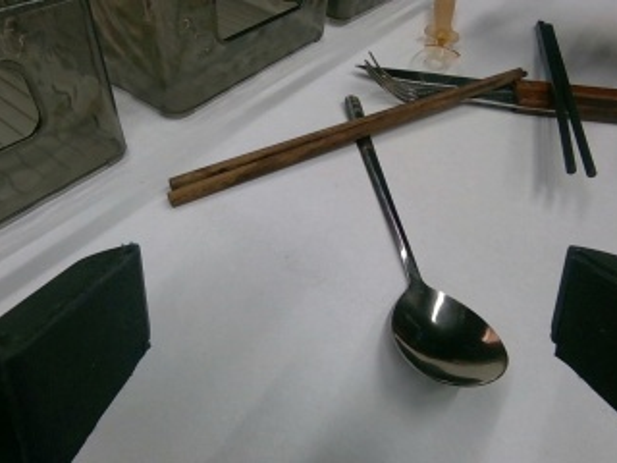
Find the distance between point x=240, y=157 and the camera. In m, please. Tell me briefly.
Roughly 0.201 m.
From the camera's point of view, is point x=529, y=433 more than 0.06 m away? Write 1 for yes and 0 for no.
1
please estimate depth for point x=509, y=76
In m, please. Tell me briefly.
0.277 m or so.
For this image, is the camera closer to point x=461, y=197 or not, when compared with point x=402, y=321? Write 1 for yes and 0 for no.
0
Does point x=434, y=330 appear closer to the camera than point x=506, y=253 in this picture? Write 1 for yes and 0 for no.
1
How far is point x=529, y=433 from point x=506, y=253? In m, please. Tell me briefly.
0.078 m or so.
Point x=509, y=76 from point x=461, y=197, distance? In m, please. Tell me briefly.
Close to 0.123 m.
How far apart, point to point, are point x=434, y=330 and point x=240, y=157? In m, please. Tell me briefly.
About 0.118 m, straight-line.
